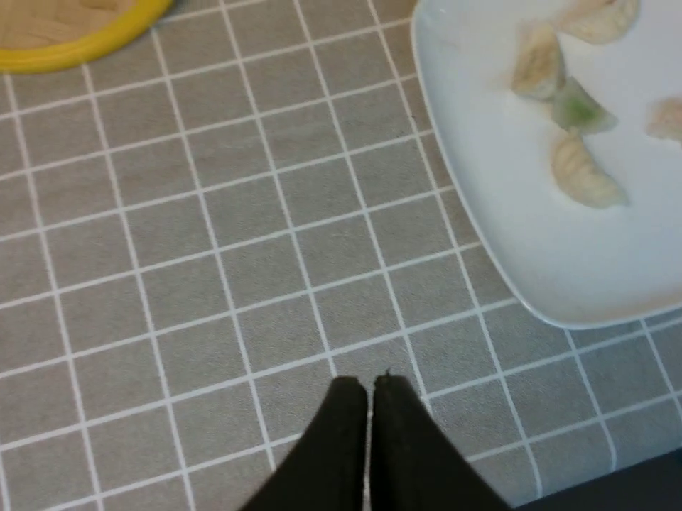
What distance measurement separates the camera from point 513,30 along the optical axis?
42.6 centimetres

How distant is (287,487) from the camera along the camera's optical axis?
78 mm

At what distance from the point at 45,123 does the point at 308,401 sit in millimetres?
239

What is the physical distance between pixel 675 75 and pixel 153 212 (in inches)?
13.74

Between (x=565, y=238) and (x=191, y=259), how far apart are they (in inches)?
8.95

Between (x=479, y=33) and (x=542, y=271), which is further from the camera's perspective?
(x=479, y=33)

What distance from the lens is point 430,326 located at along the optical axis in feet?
1.262

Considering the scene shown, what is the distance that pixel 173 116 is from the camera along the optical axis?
0.414m

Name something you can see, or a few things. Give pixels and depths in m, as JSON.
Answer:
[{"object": "grey checked tablecloth", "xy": [185, 248], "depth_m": 0.392}]

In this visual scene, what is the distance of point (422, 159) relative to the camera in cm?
41.4

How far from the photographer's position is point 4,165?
0.402 m

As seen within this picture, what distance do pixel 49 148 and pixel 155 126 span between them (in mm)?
66

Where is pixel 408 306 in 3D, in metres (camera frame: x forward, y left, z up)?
(0.388, -0.041, -0.031)

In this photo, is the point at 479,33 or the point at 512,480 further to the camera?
the point at 479,33

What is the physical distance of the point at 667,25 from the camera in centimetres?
43.1

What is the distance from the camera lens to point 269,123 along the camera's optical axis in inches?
16.35

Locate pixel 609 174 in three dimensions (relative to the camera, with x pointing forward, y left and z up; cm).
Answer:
(40.0, -16.9, 5.1)

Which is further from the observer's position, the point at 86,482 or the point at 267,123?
the point at 267,123
